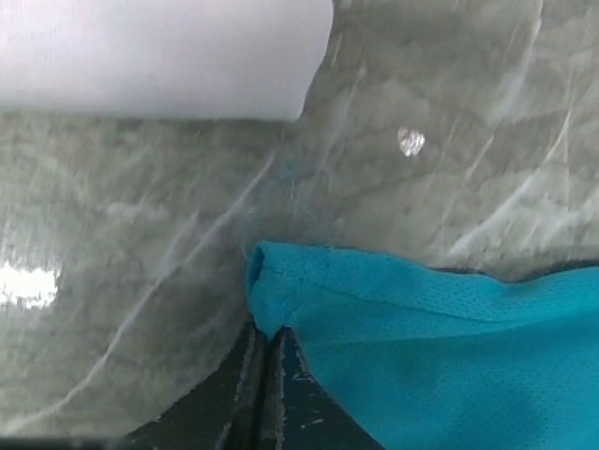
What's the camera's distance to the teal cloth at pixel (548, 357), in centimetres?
Approx. 16.7 centimetres
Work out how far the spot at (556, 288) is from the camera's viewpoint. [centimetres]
Approx. 16.2 centimetres
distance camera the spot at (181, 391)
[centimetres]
Approx. 15.1 centimetres
